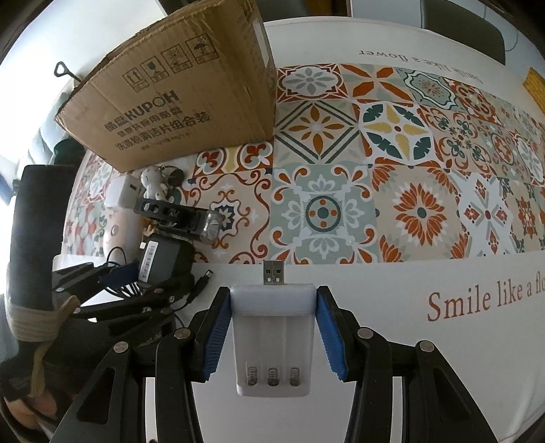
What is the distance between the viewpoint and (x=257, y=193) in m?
0.199

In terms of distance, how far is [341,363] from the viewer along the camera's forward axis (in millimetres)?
60

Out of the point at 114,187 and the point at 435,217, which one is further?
the point at 114,187

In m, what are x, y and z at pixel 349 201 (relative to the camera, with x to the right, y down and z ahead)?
(0.065, -0.018, 0.177)

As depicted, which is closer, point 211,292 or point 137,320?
point 137,320

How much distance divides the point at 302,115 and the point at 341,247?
0.154 metres

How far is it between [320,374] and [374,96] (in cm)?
30.0

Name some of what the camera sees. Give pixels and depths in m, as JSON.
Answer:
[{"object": "patterned tablecloth", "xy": [375, 189], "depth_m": 0.175}, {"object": "white USB battery charger", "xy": [273, 332], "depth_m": 0.105}]

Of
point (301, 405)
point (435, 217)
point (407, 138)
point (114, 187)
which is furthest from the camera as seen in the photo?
point (114, 187)

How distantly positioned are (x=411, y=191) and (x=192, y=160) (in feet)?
0.764

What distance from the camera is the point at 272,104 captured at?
0.212 m

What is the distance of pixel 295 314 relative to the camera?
0.102 m

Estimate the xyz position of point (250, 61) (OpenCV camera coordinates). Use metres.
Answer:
(-0.017, -0.128, 0.137)

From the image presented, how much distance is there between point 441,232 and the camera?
0.148m

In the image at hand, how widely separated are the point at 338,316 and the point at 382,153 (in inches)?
6.69

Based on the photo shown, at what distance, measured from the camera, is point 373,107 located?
0.682 feet

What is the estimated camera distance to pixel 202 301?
0.574ft

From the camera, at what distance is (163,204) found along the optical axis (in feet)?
0.543
